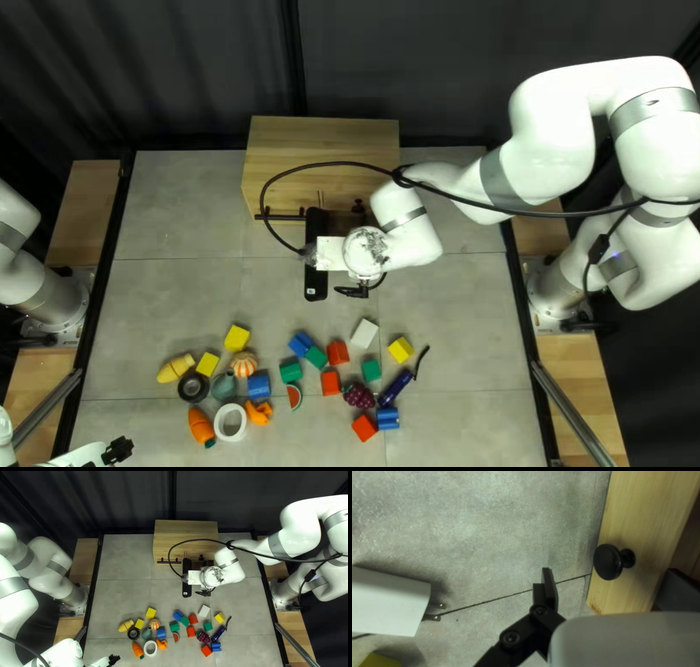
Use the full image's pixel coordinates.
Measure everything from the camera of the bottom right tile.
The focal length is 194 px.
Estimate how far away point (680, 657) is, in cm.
6.3
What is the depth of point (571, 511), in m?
0.179
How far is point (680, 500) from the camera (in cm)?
12.3
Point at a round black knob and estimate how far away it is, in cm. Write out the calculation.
Location: (607, 561)
Opposite edges: (593, 558), (630, 567)
Size in the image = sqrt((630 - 593)^2 + (567 - 558)^2) = 38 px
Physical size ≈ 3.3 cm
Distance from the camera = focal length * physical size / size in the image = 194 * 3.3 / 38 = 16.8 cm
